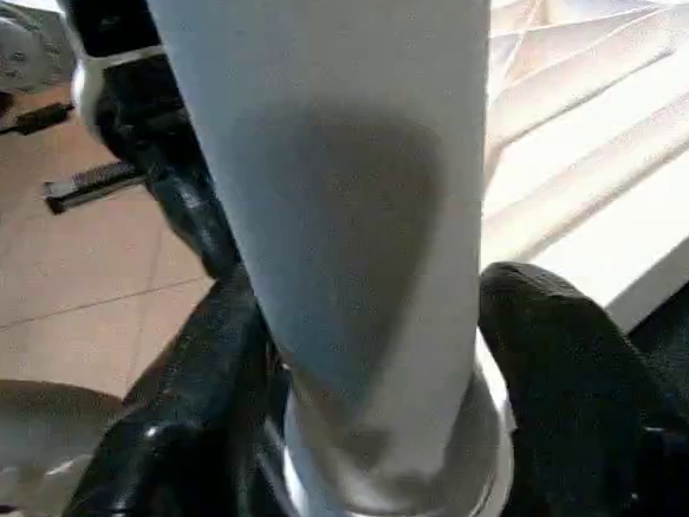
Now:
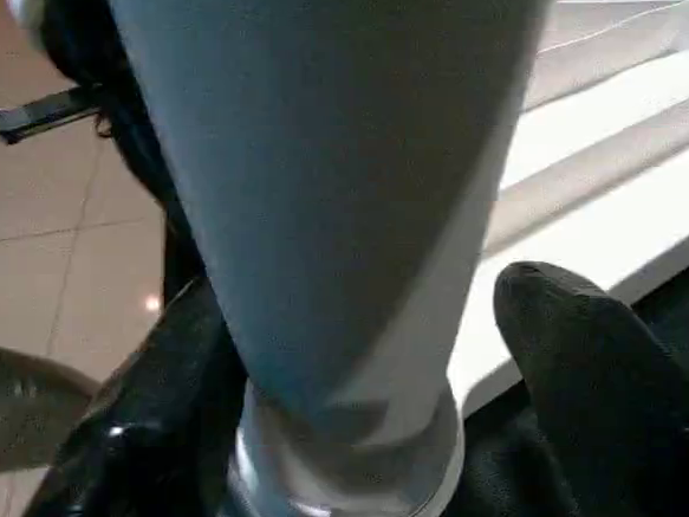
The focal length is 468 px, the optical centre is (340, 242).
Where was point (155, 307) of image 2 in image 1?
hidden
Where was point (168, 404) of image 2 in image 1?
on the gripper
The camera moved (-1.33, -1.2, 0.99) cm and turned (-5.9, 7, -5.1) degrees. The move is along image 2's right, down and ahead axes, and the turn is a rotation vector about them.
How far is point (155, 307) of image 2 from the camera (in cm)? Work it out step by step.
Match in image 1: hidden, so can't triangulate
Estimated depth ≈ 101.3 cm
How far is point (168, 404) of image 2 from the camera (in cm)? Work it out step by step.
Match in image 1: it moves with the camera, so can't triangulate
Estimated depth ≈ 5.8 cm
